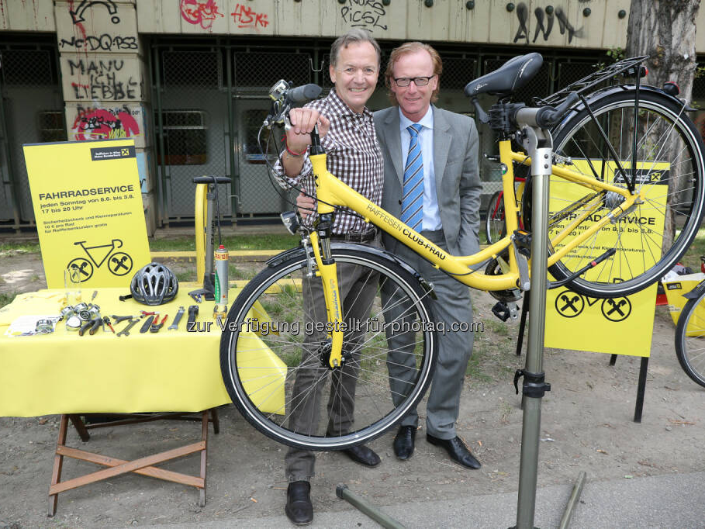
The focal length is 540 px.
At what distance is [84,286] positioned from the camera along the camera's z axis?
4.07 meters

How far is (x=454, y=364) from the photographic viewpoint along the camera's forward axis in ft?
9.83

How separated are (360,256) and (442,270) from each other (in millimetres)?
444

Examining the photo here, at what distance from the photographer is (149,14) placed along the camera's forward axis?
8.51m

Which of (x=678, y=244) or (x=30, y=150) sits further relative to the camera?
(x=30, y=150)

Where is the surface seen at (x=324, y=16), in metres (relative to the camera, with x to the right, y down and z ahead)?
(-0.46, -4.09, 8.96)

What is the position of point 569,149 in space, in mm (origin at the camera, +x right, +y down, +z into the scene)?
(1237, -657, 3116)

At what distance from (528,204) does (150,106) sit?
841 centimetres

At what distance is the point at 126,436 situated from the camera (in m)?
3.25

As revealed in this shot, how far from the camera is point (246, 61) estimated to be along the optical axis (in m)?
9.84

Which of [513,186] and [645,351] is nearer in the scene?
[513,186]

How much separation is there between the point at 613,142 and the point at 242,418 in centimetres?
450

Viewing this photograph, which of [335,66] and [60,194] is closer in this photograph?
[335,66]

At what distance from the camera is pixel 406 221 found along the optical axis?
285 centimetres

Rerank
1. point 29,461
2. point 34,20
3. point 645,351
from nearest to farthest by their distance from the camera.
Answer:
1. point 29,461
2. point 645,351
3. point 34,20

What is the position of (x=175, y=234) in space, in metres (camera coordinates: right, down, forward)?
(-3.13, -0.53, 9.54)

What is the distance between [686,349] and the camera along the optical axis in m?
4.25

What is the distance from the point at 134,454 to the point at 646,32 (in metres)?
5.36

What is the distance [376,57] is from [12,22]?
27.4 ft

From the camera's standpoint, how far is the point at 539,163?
207cm

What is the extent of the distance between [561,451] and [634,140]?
5.95 ft

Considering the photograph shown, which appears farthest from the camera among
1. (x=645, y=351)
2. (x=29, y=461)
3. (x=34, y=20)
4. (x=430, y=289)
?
(x=34, y=20)

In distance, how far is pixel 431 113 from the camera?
113 inches
